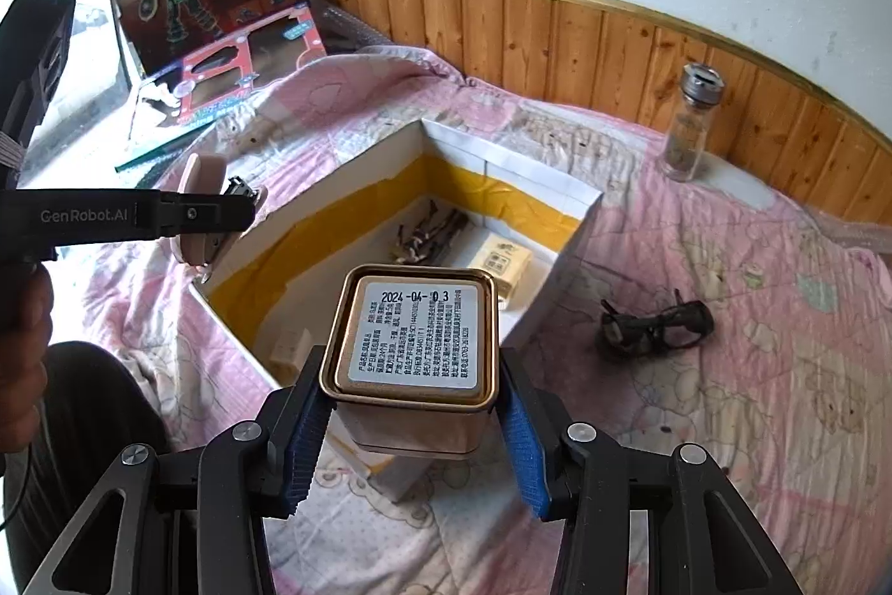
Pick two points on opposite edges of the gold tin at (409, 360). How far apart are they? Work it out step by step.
Real size: about 4.3 cm
Opposite edges: (324, 356), (497, 365)
Size in the image = sqrt((497 - 324)^2 + (365 - 356)^2) = 173 px
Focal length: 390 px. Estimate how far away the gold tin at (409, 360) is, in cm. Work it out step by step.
Depth = focal length * real size / size in the image = 390 * 4.3 / 173 = 9.7 cm
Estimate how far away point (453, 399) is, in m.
0.088
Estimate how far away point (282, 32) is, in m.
0.696
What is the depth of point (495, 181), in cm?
40.5
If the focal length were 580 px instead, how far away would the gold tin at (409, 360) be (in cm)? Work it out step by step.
Depth = focal length * real size / size in the image = 580 * 4.3 / 173 = 14.4 cm
